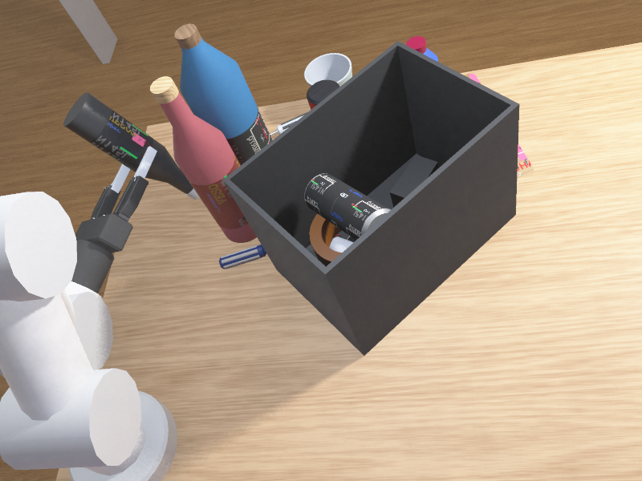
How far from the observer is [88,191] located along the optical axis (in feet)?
6.881

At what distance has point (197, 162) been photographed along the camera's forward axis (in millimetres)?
803

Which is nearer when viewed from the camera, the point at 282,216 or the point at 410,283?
the point at 410,283

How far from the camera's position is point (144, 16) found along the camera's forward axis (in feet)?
8.635

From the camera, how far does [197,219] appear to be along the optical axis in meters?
1.010

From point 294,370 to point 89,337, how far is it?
0.912ft

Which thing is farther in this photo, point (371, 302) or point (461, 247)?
point (461, 247)

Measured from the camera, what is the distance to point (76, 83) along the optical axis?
2.475m

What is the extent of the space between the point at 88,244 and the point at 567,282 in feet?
2.150

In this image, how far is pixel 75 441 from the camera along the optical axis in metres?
0.643

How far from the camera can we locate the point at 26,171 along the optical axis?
2.241m

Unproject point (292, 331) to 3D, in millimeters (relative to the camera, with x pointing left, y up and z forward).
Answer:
(40, -129, 849)

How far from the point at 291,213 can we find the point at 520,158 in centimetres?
36.3

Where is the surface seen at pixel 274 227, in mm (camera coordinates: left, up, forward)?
(52, 15, 675)

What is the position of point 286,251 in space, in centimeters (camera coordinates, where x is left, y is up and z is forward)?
(4.1, -1.3, 71.7)

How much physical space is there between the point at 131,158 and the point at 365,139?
35.6 centimetres

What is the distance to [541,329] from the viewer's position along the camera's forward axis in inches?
30.04

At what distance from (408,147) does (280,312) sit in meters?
0.327

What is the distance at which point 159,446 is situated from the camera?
765 millimetres

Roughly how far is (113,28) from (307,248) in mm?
2157

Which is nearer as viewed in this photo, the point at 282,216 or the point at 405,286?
the point at 405,286
